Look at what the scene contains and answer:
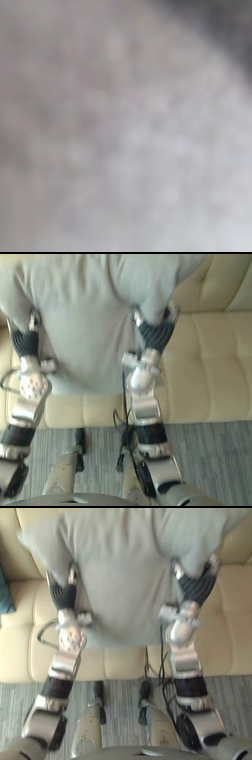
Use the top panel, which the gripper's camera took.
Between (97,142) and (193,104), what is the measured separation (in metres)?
0.016

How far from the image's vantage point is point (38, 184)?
0.044 meters

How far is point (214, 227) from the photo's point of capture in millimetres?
49

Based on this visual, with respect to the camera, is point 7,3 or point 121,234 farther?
point 121,234

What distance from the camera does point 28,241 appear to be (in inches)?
1.63

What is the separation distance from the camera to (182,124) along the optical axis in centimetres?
5.1

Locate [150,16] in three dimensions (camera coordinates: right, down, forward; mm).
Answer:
(4, -15, 48)

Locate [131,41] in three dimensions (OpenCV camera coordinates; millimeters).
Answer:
(1, -12, 48)

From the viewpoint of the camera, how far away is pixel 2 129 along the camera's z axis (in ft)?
0.140

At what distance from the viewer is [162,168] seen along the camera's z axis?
49 mm

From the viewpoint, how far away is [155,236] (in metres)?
0.065

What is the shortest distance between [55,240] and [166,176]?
0.017 meters

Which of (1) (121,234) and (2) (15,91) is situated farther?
(1) (121,234)

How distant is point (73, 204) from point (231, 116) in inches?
1.14

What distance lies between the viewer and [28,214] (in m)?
0.042

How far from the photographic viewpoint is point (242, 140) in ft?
0.179

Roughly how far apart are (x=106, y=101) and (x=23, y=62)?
11mm

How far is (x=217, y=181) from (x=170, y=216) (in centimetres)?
1.0

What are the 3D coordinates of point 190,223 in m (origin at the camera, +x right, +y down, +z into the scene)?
(0.010, 0.015, 0.048)

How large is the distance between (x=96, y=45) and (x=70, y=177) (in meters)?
0.018
